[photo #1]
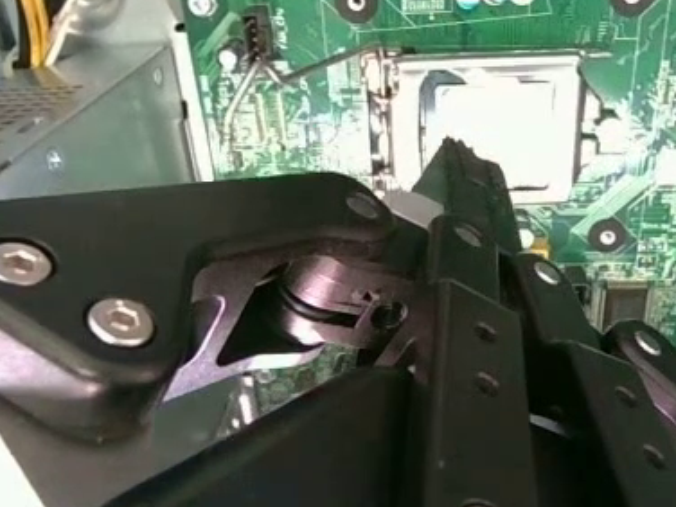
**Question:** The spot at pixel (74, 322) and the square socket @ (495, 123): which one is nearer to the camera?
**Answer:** the spot at pixel (74, 322)

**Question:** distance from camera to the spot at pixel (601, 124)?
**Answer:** 0.200 m

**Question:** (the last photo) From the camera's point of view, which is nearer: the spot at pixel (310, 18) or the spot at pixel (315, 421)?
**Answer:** the spot at pixel (315, 421)

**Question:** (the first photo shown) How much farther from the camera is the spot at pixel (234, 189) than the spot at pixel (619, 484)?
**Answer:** 0.029 m

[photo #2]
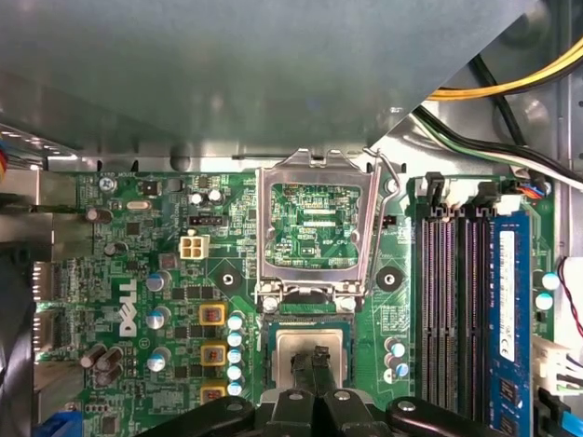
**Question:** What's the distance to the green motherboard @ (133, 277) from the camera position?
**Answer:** 0.170 m

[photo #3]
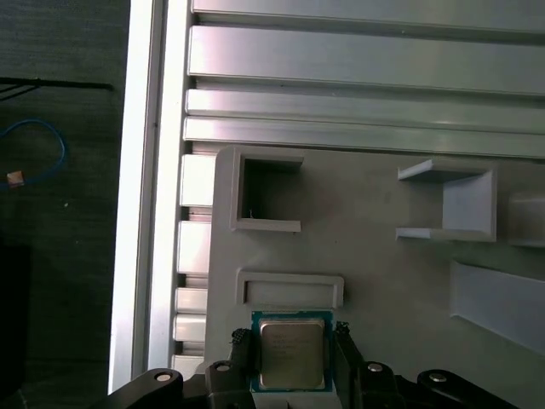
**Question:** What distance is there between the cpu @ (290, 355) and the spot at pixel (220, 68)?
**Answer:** 0.167 m

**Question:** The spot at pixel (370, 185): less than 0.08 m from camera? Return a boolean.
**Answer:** false

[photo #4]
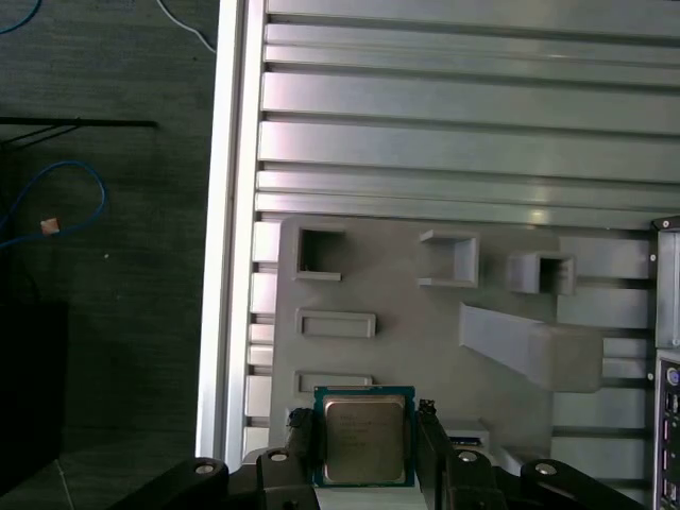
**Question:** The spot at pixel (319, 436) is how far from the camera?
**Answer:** 0.151 m

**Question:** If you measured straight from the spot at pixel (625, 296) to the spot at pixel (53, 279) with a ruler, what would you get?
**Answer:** 1.342 m

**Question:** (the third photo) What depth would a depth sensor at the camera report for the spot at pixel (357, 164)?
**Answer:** 0.200 m

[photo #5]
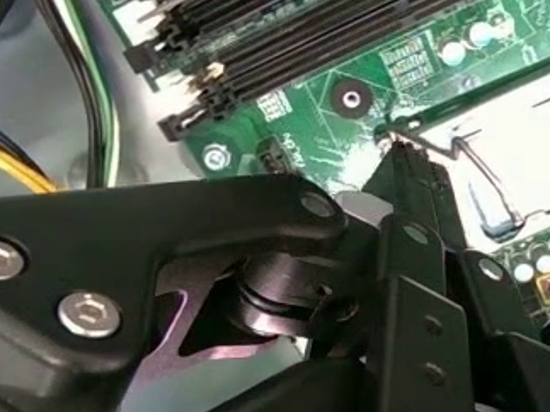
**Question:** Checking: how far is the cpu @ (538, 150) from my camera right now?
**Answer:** 0.189 m

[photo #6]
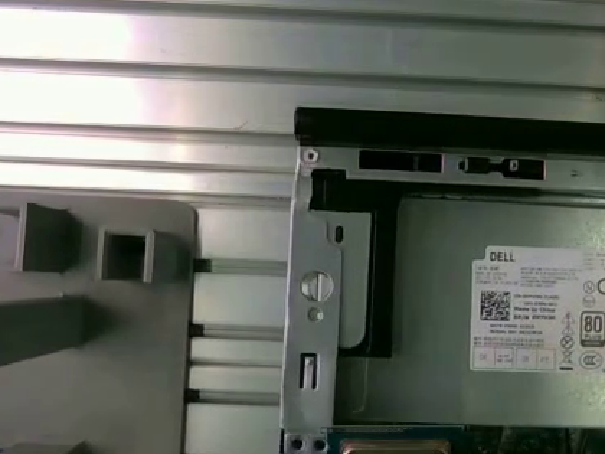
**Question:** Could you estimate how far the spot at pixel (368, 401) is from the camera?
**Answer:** 0.189 m

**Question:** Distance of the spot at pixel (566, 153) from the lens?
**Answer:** 0.179 m

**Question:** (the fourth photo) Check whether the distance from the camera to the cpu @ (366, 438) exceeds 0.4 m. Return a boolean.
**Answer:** false

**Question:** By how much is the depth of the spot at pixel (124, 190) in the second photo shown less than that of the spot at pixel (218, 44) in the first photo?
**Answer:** 0.039 m

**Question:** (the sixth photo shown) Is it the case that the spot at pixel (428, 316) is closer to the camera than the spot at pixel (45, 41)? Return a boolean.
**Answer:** true

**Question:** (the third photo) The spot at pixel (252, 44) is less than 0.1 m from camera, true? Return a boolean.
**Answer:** false

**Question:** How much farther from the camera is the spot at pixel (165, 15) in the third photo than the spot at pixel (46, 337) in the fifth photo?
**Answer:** 0.138 m

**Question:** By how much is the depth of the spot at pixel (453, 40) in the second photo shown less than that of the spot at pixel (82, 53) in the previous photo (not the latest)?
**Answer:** 0.125 m

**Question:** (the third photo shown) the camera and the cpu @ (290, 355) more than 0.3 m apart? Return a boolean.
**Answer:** false

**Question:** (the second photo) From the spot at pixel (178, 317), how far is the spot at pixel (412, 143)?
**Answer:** 0.141 m

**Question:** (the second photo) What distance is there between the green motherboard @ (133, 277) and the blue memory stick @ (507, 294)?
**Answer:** 0.164 m

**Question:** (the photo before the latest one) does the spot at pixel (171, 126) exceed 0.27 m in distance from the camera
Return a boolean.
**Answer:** false

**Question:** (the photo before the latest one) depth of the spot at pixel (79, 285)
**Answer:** 0.078 m

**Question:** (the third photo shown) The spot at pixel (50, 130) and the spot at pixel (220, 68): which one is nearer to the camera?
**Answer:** the spot at pixel (220, 68)

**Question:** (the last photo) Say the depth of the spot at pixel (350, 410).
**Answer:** 0.188 m

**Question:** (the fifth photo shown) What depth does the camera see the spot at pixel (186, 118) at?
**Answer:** 0.186 m

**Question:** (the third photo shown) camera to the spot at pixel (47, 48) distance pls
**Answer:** 1.080 m

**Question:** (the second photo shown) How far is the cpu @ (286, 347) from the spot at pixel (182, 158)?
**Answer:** 0.100 m

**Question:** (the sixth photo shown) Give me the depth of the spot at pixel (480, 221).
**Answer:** 0.190 m

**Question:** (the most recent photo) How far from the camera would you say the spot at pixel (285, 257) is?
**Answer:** 0.355 m

